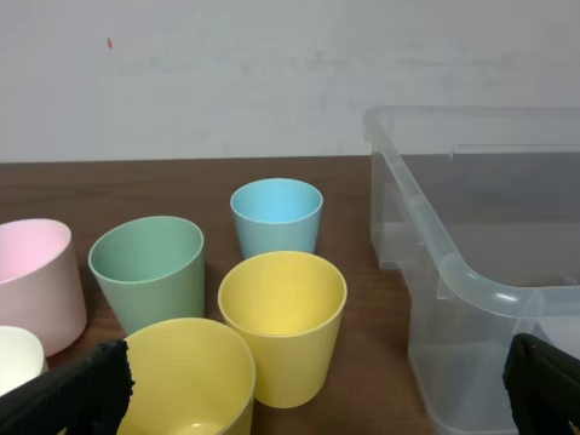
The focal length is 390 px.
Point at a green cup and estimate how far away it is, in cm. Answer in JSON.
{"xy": [147, 263], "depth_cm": 31.3}
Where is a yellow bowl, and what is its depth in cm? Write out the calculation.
Pixel: (285, 290)
Opposite edges: (266, 254), (319, 388)
Span in pixels = √((319 - 266)² + (388 - 254)²) = 144 px
Actual span ≈ 9.7 cm
Distance = focal length · actual span / span in pixels = 390 · 9.7 / 144 = 26.3 cm
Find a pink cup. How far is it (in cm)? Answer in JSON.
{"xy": [1, 295], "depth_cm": 24.8}
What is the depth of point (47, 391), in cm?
7.0
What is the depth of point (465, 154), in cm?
41.3
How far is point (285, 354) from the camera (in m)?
0.22
